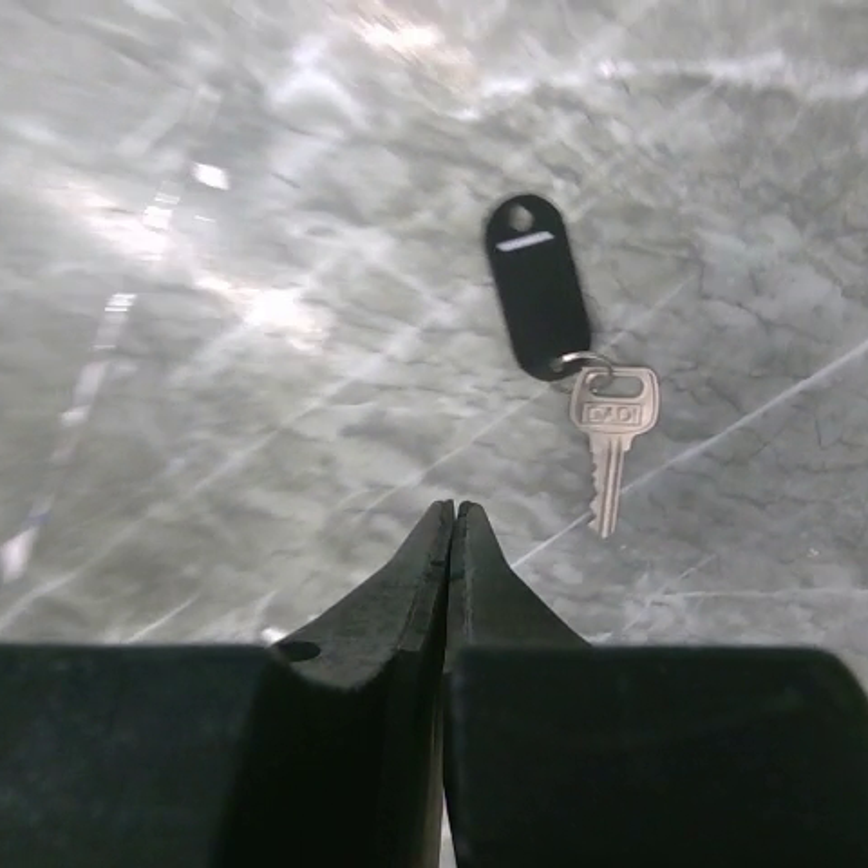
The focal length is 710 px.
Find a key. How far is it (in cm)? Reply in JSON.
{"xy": [613, 420], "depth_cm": 20.3}
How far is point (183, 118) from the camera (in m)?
0.183
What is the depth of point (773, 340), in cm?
19.3
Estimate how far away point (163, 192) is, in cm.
18.9
